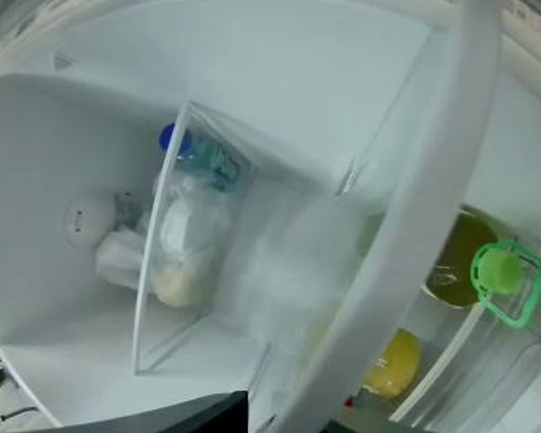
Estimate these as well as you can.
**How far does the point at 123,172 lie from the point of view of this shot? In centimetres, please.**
Approximately 41.0 centimetres.

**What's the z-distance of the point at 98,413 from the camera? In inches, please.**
Approximately 6.8 inches.

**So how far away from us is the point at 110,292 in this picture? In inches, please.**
Approximately 16.7 inches.

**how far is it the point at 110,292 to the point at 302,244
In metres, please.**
Approximately 0.468 metres.

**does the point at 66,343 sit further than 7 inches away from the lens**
Yes.

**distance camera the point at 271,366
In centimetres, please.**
Approximately 41.2 centimetres.

